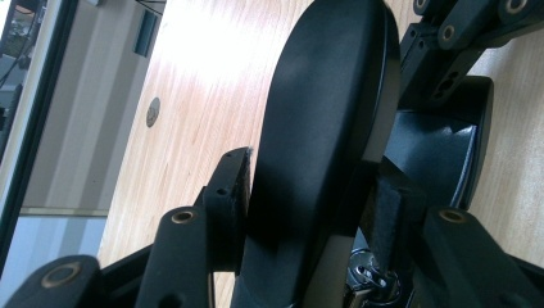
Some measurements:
Please tell me the depth of the spot at pixel x=250, y=68 as seen from the camera. [cm] Tell me briefly.
Answer: That's 27.4 centimeters.
Is the spot at pixel x=127, y=122 or is the spot at pixel x=235, y=232 the farther one from the camera? Tell me briefly.
Answer: The spot at pixel x=127, y=122, I'd say.
Give the depth of the spot at pixel x=78, y=26 relative to the camera. [cm] Tell me briefly.
Answer: 118.3 centimeters or so.
